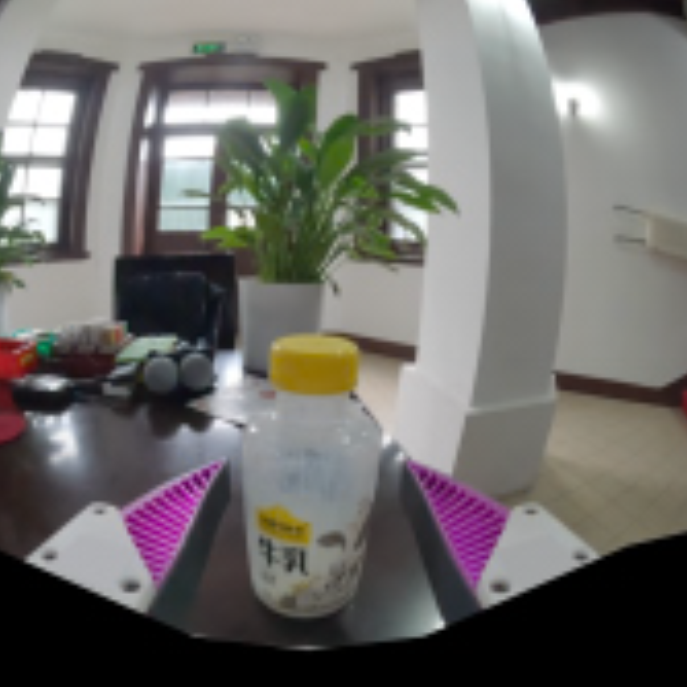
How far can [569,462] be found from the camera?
5.709 ft

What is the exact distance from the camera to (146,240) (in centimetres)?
374.9

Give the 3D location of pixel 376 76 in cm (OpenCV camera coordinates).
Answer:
(47.4, -313.2, 337.9)

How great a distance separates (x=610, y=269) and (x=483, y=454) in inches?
97.84

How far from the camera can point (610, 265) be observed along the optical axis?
253.9 cm

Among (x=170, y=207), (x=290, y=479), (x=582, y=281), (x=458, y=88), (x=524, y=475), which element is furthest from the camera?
(x=170, y=207)

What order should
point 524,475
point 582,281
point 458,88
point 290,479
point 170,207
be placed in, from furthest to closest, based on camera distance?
1. point 170,207
2. point 582,281
3. point 524,475
4. point 458,88
5. point 290,479

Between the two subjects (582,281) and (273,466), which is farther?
(582,281)

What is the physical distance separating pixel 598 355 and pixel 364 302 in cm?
267.6

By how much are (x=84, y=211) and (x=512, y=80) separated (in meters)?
4.085

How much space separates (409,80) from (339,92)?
862mm

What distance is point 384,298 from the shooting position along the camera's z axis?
13.021 ft

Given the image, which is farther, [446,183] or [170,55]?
[170,55]

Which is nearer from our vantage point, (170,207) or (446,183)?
(446,183)

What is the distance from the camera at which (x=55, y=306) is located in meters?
3.023

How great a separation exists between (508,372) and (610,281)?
2330 mm

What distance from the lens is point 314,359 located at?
181 mm

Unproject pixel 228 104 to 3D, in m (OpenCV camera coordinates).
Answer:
(-1.344, -2.905, 3.518)

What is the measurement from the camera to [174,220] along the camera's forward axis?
3.843 meters

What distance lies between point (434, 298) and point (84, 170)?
152.58 inches

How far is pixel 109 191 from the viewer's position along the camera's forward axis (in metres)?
3.140

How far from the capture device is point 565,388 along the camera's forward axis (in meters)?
3.028

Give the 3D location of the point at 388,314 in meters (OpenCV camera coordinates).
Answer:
(0.506, -0.316, 3.976)
